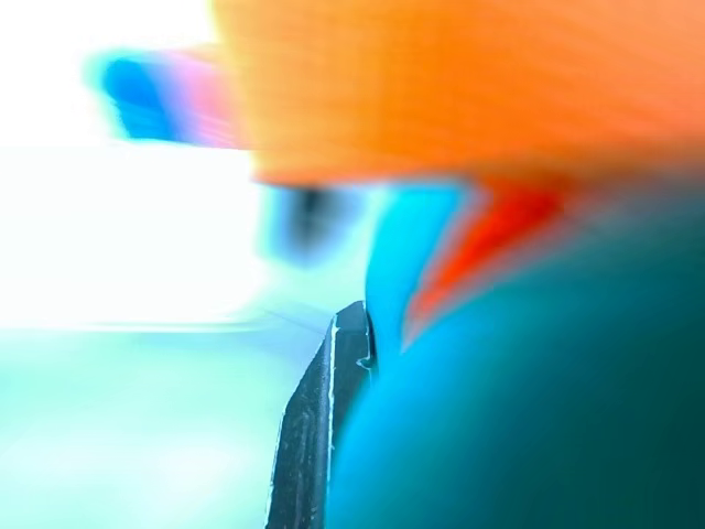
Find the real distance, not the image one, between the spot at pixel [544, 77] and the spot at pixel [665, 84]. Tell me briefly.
About 1.7cm apart.
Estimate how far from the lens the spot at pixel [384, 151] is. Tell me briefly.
Maybe 8.4cm.
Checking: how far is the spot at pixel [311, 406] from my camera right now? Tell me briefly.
Depth: 7.0cm.
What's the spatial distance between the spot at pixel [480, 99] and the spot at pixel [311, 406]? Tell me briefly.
I get 6.0cm.
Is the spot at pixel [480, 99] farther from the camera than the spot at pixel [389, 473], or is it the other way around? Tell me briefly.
I think the spot at pixel [480, 99].
